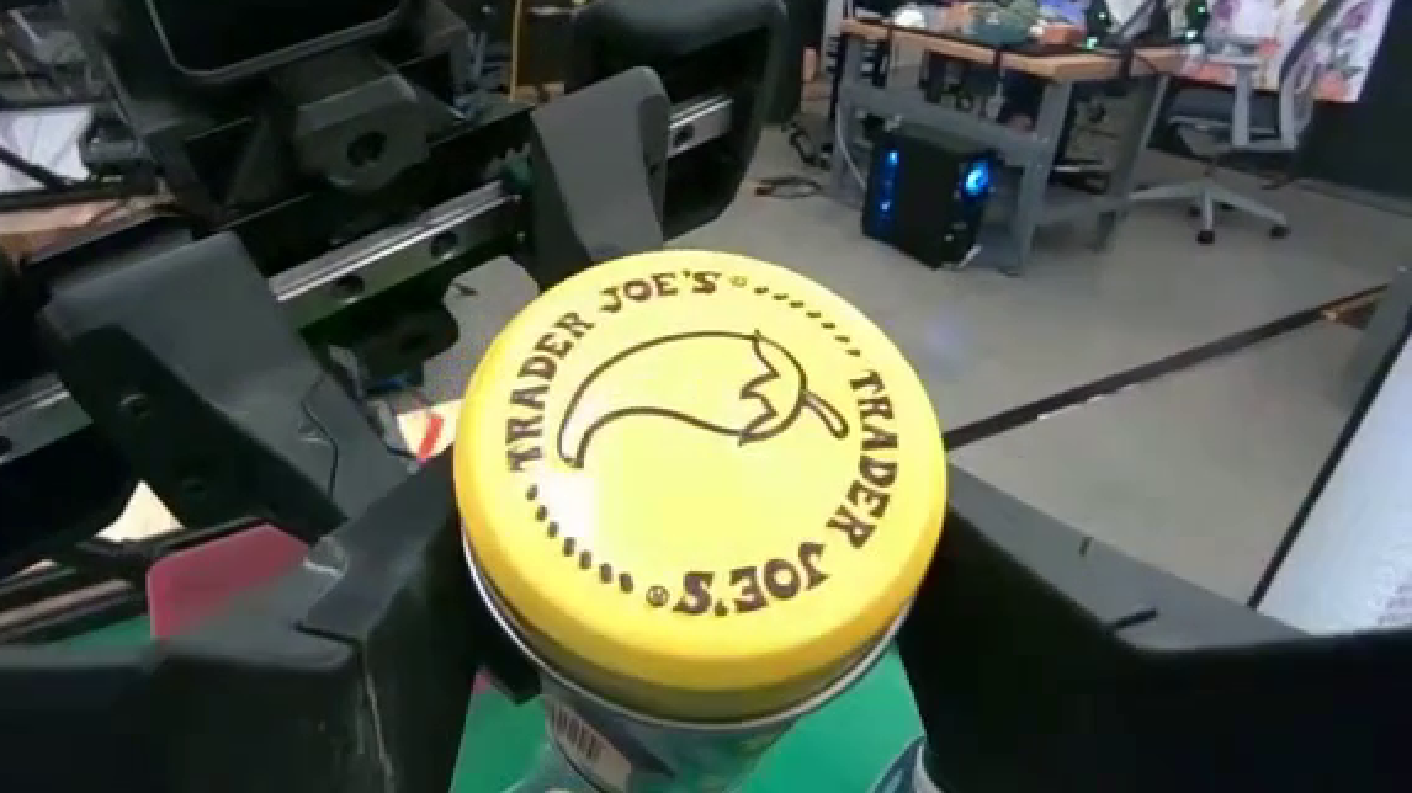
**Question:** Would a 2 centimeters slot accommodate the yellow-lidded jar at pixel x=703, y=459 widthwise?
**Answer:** No

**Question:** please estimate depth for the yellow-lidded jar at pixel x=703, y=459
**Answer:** 3.0 inches

